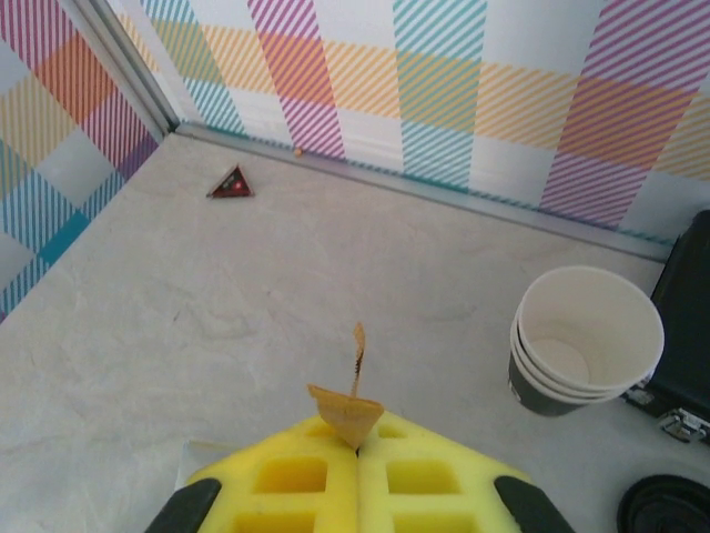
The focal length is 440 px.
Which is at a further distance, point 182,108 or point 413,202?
point 182,108

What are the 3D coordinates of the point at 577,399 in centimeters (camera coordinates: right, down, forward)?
(15.6, 9.0, 29.7)

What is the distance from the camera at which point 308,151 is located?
64.2 centimetres

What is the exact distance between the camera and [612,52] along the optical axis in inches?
13.82

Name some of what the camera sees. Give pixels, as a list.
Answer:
- wooden stirrer (356,361)

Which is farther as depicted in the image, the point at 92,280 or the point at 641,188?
the point at 92,280

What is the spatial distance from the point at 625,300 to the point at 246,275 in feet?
1.279

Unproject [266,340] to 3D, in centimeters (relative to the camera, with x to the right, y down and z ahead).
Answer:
(-9.1, 7.9, 47.9)

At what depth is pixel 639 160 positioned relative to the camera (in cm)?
41.6

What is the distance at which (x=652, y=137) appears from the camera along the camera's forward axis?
0.392 meters

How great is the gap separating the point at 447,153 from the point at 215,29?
321mm

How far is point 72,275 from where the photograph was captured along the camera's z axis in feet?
1.883

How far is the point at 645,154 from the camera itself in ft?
1.344

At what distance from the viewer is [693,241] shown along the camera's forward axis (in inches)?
15.47

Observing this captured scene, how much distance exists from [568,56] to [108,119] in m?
0.631

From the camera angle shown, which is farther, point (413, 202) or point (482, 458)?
point (413, 202)

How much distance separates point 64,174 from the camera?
24.71 inches

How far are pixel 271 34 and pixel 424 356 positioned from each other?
39.8 centimetres
